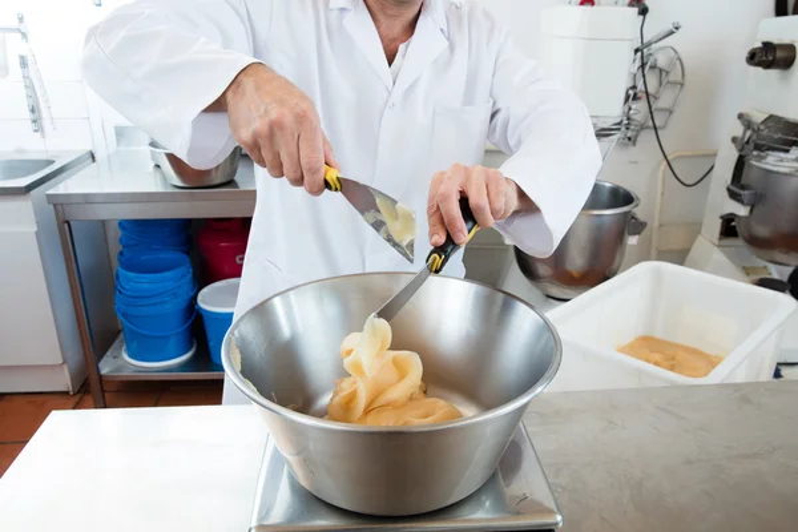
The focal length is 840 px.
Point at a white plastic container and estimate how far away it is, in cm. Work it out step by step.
Position in the image: (672, 321)
Endpoints: (563, 337), (794, 310)
Apparent size = sqrt((794 - 563)**2 + (337 - 310)**2) = 233 px
True size ~ 45.8 cm
Depth = focal length * true size / apparent size = 840 * 45.8 / 233 = 165.1 cm
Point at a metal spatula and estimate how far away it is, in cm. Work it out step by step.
Position in the image: (430, 266)
Endpoints: (385, 319), (472, 213)
Apparent size = sqrt((472 - 385)**2 + (319 - 213)**2) = 137 px
True size ~ 16.1 cm
Depth = focal length * true size / apparent size = 840 * 16.1 / 137 = 98.7 cm
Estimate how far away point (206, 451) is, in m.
0.990
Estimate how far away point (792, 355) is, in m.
1.828
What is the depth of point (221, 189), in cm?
211.2
